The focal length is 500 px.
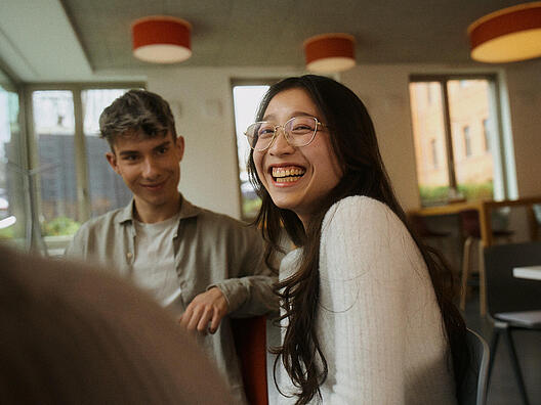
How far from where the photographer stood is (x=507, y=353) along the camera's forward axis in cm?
338

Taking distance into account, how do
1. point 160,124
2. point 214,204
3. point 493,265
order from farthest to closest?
point 214,204, point 493,265, point 160,124

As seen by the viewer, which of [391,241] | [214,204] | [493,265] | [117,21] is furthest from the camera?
[214,204]

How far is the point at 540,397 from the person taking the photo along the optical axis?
254cm

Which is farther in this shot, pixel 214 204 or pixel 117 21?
pixel 214 204

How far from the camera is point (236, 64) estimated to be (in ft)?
23.5

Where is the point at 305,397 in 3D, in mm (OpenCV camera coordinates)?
(68, 372, 959)

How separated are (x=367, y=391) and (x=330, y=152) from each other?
0.51 metres

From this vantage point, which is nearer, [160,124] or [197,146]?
[160,124]

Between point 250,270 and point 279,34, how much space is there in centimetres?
492

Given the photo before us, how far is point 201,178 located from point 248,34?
2151 millimetres

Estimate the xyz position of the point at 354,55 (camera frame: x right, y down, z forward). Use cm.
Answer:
(102, -180, 612)

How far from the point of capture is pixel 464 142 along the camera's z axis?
7.84 metres

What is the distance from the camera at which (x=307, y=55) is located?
243 inches

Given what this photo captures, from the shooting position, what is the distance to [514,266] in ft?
8.94

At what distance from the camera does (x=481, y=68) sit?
25.3 feet

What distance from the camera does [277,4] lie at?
5.18 meters

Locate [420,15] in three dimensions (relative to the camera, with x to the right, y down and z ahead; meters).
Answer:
(1.70, -2.12, 5.64)

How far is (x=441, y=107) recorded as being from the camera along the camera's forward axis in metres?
7.76

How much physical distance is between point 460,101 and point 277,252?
7.21 meters

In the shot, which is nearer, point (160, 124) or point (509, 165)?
point (160, 124)

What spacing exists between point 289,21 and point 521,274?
4316mm

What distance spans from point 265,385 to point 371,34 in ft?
18.1
